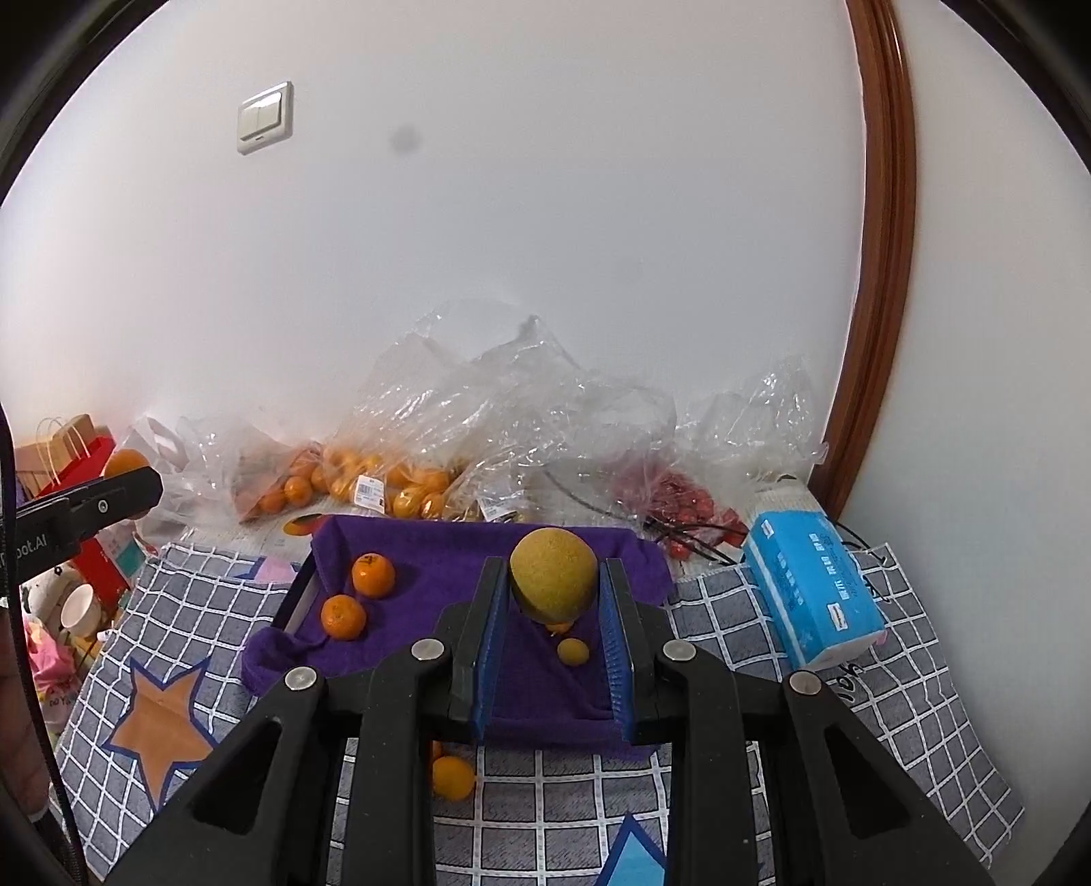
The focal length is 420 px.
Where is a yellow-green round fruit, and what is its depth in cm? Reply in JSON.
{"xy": [554, 567], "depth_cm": 11.0}
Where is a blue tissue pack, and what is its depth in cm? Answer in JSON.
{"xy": [824, 610], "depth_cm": 27.6}
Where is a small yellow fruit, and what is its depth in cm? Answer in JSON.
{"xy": [452, 776], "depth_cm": 21.5}
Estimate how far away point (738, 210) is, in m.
0.391
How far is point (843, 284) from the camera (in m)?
0.429
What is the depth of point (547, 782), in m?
0.234
